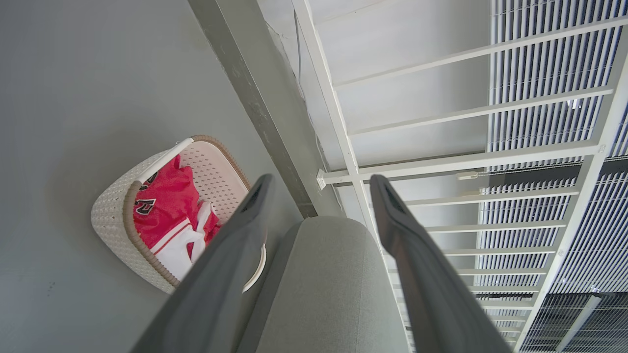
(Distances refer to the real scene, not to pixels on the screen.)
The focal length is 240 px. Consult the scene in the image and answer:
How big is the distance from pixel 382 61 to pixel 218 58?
0.607 meters

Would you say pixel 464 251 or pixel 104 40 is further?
pixel 464 251

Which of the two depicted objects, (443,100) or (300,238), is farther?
(443,100)

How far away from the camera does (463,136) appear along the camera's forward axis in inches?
40.22

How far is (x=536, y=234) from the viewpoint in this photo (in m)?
1.004

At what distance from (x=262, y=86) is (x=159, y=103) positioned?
1.023 feet

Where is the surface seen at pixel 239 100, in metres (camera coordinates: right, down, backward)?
(-0.223, -0.204, -0.726)

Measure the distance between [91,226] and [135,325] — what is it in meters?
0.188

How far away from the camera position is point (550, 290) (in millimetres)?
1192

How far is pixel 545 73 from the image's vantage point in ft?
2.111

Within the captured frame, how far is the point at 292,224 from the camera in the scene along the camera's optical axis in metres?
0.927

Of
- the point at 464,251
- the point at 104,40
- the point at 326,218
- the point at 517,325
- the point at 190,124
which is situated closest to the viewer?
the point at 104,40

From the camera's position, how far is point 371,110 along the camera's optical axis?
41.28 inches

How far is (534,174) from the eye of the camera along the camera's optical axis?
87.1cm

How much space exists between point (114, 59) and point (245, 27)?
0.376m

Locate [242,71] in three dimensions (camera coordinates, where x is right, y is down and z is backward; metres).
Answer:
(-0.197, -0.271, -0.673)

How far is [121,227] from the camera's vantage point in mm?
284

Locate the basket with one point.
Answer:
[110, 215]
